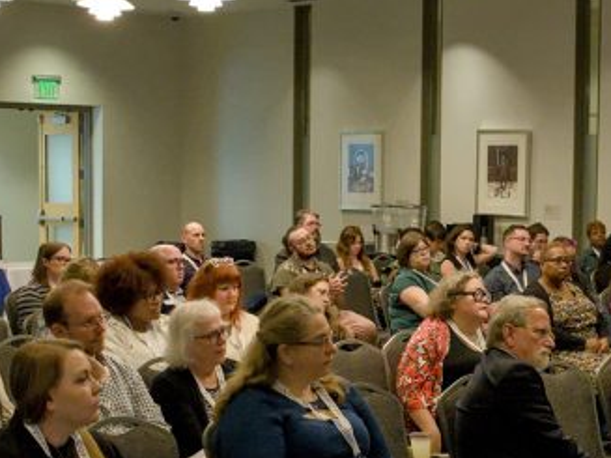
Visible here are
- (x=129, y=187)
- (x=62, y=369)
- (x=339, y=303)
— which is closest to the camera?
(x=62, y=369)

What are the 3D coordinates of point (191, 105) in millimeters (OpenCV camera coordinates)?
(-1607, -1766, 19984)

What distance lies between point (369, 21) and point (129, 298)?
38.1 feet

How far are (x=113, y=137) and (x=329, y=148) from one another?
11.5 ft

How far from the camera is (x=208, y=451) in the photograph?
4477mm

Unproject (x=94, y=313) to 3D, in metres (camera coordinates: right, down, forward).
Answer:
(-0.79, 0.32, 5.32)

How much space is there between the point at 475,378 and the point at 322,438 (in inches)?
30.2

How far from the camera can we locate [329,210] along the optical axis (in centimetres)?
1782

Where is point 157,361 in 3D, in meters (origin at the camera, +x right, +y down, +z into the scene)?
(-0.61, 0.56, 5.84)

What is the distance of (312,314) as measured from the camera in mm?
4322

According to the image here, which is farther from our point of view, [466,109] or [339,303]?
[466,109]

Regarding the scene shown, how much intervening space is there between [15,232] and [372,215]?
571 centimetres

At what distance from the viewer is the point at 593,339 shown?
27.7ft

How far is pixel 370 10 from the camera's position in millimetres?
17147

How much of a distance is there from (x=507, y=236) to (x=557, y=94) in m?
5.31

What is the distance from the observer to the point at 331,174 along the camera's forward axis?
1781 centimetres

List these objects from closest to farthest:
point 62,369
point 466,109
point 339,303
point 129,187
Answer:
point 62,369 → point 339,303 → point 466,109 → point 129,187

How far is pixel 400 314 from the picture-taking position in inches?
352

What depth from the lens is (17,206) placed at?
20.0 metres

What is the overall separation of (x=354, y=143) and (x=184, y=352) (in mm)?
12318

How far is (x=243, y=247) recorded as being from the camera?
1850 centimetres

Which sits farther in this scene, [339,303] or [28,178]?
[28,178]
